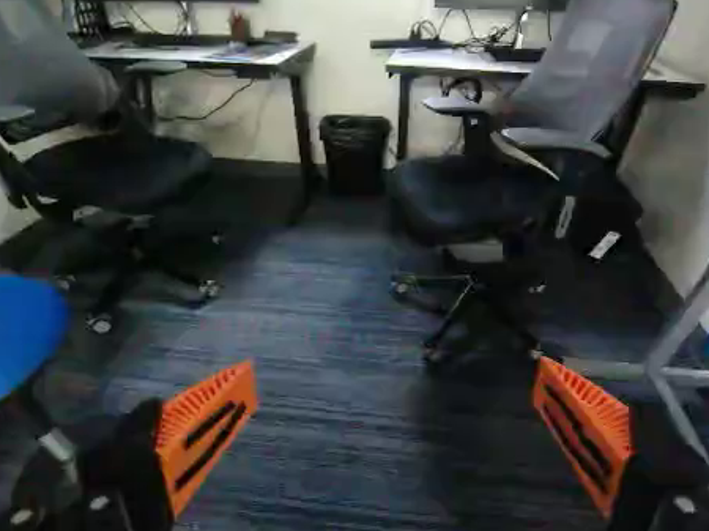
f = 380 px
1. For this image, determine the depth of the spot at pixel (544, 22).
about 171 cm
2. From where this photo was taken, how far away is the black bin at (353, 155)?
about 212 cm
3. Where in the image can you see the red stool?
not in view
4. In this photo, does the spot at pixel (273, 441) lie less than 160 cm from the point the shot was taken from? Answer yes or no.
yes
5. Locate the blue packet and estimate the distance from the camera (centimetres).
not in this picture
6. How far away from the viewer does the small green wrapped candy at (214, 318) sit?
not visible
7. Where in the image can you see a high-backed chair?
(590, 65)
